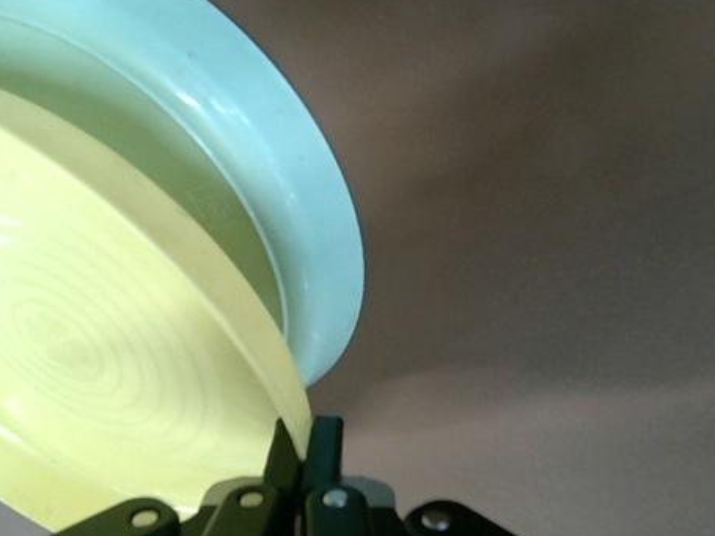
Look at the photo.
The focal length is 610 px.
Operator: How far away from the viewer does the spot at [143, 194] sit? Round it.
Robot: 12 centimetres
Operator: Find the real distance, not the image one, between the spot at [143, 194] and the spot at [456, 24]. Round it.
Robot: 7 centimetres
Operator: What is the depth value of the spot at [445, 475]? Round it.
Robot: 23 centimetres
